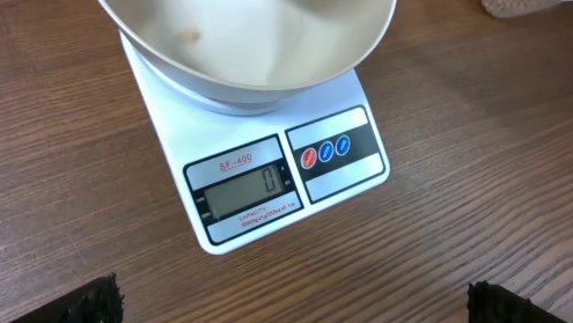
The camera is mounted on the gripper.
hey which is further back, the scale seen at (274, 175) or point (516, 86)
point (516, 86)
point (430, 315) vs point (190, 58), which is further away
point (430, 315)
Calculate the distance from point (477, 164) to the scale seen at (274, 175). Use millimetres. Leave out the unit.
193
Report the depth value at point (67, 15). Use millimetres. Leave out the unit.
261
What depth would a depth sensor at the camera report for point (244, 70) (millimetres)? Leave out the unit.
247
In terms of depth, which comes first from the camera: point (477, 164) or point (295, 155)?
point (295, 155)
